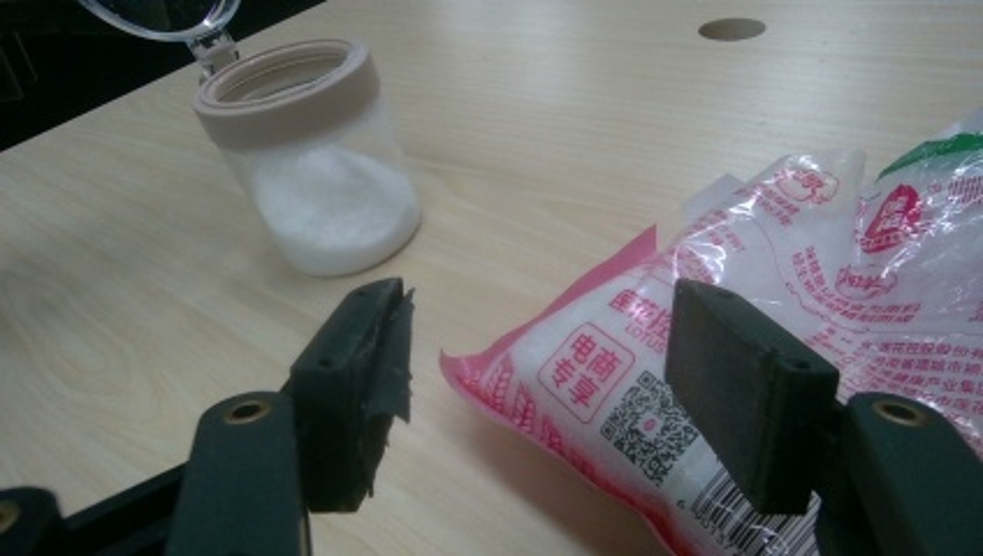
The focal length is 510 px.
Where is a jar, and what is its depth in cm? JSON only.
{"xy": [288, 107], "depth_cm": 19.2}
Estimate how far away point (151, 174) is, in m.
0.378
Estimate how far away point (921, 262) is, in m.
0.163
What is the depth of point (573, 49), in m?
0.412
